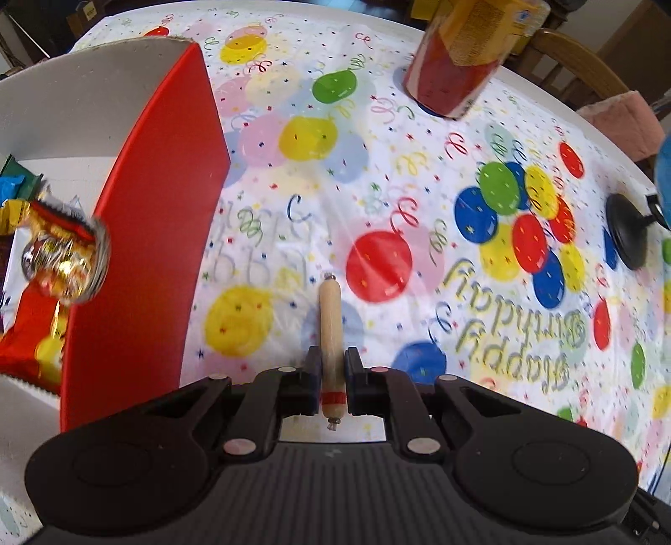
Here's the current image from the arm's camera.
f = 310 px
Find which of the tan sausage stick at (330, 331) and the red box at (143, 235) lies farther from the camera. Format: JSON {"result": "tan sausage stick"}
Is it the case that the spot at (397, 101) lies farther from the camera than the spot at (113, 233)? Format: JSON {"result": true}
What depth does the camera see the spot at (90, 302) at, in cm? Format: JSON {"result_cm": 7.9}
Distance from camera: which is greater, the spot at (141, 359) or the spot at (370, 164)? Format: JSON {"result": "spot at (370, 164)"}
